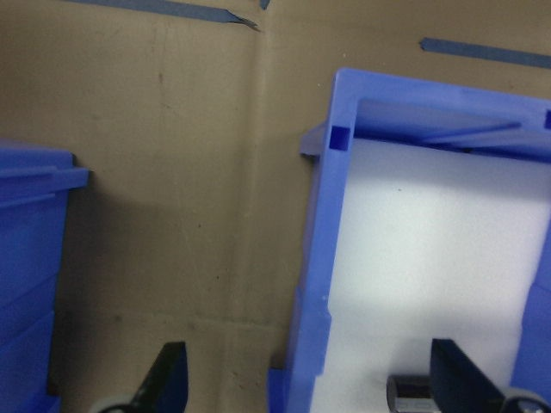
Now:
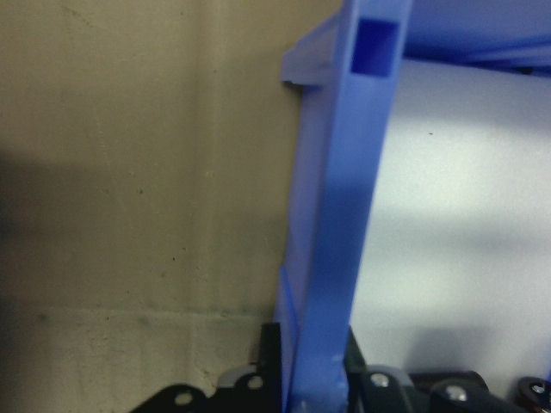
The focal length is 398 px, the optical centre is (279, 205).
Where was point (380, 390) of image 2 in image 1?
on the gripper
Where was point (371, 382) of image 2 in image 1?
on the gripper
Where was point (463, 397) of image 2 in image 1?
on the gripper
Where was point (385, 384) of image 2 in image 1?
on the gripper
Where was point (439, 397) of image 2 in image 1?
on the gripper
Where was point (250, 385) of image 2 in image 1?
on the gripper
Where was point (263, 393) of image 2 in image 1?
on the gripper
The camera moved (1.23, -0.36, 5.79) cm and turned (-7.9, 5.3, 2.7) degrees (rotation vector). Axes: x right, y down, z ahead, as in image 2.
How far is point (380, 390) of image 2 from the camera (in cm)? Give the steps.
Match in image 1: it moves with the camera, so can't triangulate
Estimated depth ≈ 10.8 cm
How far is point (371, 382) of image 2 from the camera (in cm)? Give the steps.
Match in image 1: it moves with the camera, so can't triangulate
Estimated depth ≈ 11.1 cm
